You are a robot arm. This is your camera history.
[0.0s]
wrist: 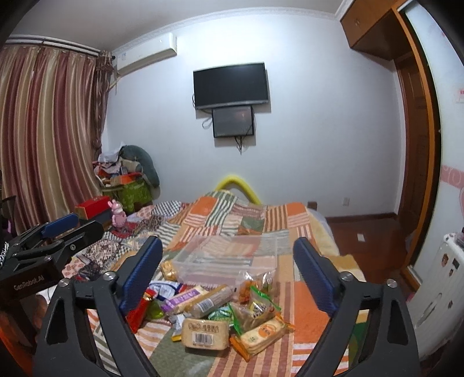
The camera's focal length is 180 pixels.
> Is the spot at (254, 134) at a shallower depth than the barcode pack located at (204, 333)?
No
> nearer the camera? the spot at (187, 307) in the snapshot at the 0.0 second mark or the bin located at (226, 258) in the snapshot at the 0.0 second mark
It looks like the spot at (187, 307) in the snapshot at the 0.0 second mark is nearer.
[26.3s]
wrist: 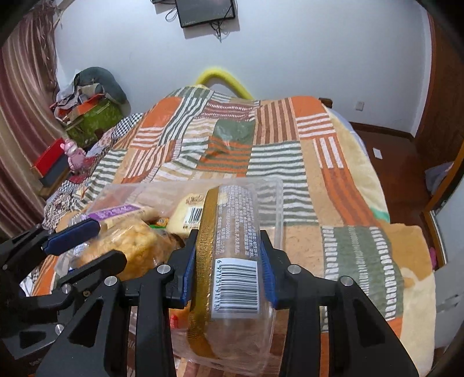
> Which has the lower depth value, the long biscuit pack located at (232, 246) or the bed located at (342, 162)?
The long biscuit pack is closer.
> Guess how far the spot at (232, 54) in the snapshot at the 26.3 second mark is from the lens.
Close to 1028 mm.
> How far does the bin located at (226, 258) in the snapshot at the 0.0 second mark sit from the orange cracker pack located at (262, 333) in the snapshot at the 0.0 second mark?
approx 312 mm
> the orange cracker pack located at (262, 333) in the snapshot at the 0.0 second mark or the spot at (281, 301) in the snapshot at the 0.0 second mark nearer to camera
The orange cracker pack located at (262, 333) in the snapshot at the 0.0 second mark, by the look of it.
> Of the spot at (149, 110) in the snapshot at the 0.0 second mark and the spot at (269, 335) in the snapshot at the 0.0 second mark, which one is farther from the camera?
That's the spot at (149, 110) in the snapshot at the 0.0 second mark.
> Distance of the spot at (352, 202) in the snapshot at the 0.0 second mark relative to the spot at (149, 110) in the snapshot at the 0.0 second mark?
Straight line: 2527 mm.
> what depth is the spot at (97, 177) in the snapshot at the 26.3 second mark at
Depth: 464 mm.
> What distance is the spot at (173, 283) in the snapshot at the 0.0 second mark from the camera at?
Roughly 399 mm from the viewpoint.
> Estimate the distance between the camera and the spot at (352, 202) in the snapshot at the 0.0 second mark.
It's roughly 1648 mm from the lens.
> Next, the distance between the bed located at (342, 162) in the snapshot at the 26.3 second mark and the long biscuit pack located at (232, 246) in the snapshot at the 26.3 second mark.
Estimated: 338 mm.
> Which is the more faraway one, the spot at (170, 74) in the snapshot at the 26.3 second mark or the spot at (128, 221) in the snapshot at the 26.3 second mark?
The spot at (170, 74) in the snapshot at the 26.3 second mark is farther.
